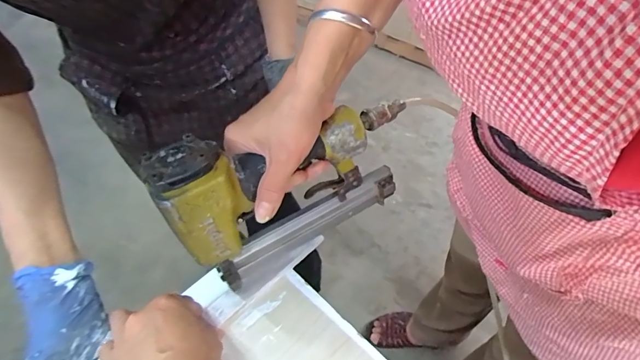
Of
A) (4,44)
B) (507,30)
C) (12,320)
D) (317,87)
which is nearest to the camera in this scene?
(507,30)

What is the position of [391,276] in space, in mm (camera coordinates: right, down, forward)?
(220, 296, 1193)

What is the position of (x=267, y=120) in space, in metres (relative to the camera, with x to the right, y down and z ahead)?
(-0.043, -0.049, 0.318)

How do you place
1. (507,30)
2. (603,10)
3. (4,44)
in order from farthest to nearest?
(4,44)
(507,30)
(603,10)

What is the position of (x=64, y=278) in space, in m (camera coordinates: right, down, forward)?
(-0.236, 0.091, 0.360)

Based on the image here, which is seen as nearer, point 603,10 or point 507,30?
point 603,10

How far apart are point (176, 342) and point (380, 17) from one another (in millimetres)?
308

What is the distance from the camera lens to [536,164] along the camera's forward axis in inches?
12.48

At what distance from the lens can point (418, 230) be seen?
1.38m

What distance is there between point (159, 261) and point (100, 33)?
3.085ft

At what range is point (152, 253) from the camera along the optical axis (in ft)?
4.29

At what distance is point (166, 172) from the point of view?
0.29m

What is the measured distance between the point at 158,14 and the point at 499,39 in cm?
37.6

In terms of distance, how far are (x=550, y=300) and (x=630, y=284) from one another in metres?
0.12

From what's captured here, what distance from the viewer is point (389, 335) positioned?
1.05 m

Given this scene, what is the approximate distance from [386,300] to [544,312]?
0.74 meters

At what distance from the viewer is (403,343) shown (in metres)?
1.03

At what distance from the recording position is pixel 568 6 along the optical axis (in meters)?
0.12

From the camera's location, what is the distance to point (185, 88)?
59.7 cm

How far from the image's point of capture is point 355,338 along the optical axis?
0.40 m

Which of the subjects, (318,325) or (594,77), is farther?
(318,325)

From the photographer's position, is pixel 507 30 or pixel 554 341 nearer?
pixel 507 30

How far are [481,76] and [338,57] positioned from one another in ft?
0.55
